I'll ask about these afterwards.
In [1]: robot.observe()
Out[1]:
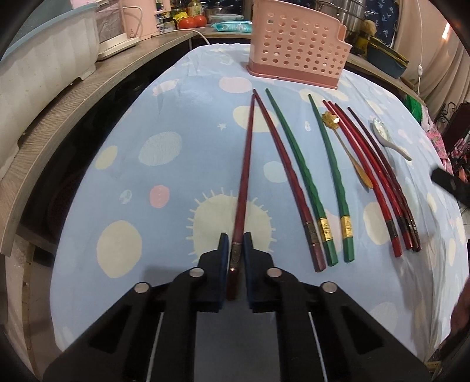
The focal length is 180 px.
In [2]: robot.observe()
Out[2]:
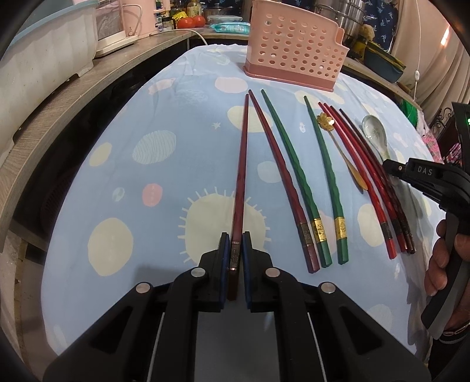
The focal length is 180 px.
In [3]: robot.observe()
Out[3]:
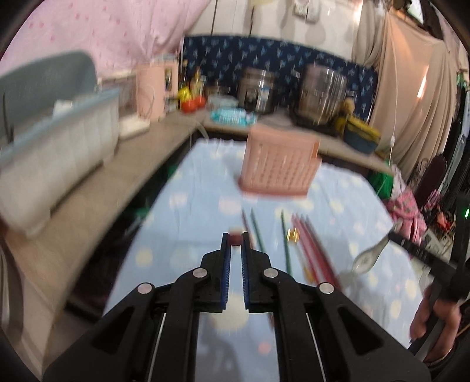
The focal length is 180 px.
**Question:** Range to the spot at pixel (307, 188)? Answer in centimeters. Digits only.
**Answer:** 44.8

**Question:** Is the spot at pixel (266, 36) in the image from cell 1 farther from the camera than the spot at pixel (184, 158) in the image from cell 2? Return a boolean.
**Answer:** True

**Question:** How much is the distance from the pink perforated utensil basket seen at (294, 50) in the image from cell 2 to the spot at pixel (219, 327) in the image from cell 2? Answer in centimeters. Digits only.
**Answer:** 36.2

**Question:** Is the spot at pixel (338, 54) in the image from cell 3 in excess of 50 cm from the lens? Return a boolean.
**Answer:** True

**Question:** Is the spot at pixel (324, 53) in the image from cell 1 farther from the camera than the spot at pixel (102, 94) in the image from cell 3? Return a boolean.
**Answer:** False

